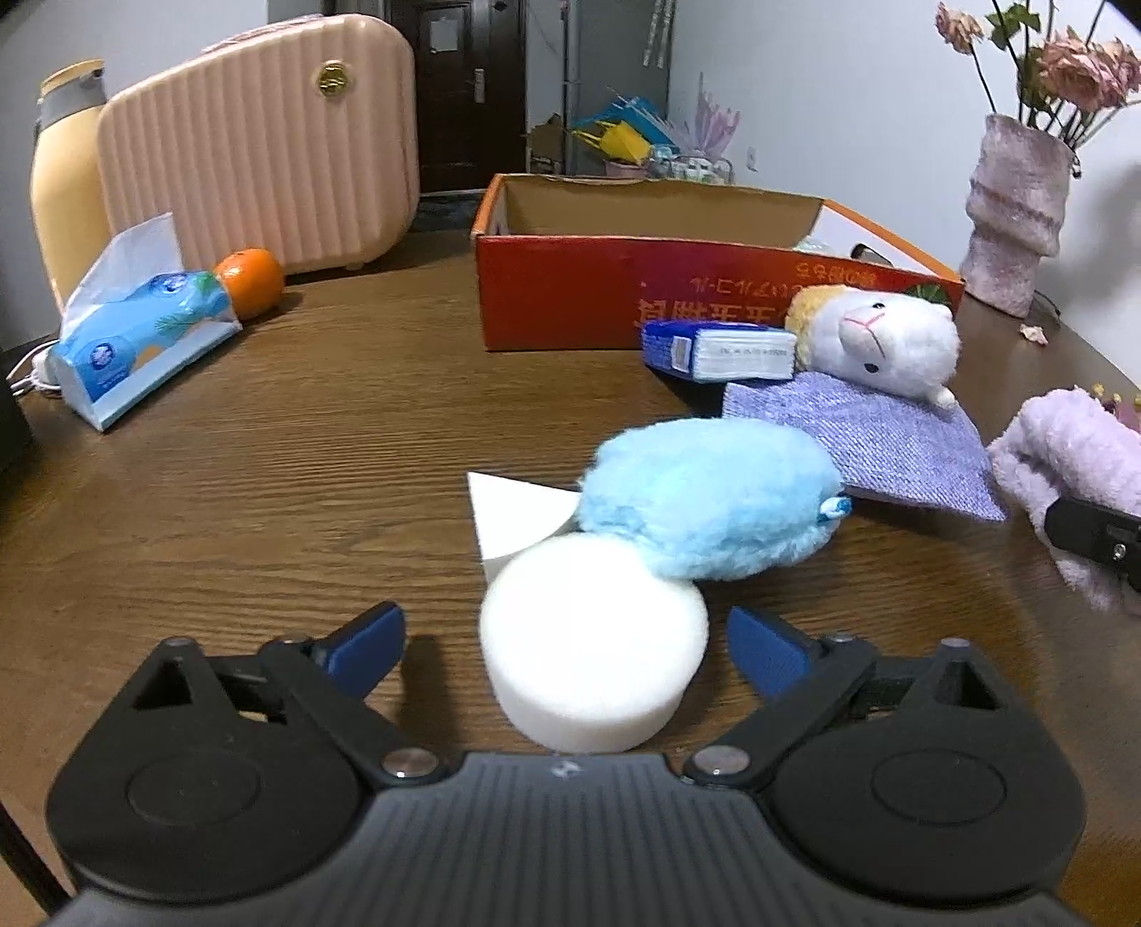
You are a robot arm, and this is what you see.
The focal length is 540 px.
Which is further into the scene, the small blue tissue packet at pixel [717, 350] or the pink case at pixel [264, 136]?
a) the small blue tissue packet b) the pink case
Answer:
b
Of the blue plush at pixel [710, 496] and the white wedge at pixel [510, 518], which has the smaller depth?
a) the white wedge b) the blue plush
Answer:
b
